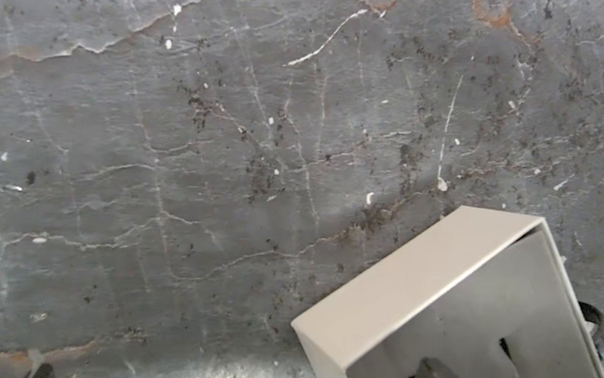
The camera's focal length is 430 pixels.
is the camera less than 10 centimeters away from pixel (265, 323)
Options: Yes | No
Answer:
No
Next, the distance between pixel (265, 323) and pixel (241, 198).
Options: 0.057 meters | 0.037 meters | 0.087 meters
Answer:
0.037 meters
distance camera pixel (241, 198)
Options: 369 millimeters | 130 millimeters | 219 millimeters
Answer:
130 millimeters
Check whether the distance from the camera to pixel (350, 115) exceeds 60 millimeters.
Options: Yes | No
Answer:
Yes
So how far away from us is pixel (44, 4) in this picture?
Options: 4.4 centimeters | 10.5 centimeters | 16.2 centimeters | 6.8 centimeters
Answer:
10.5 centimeters
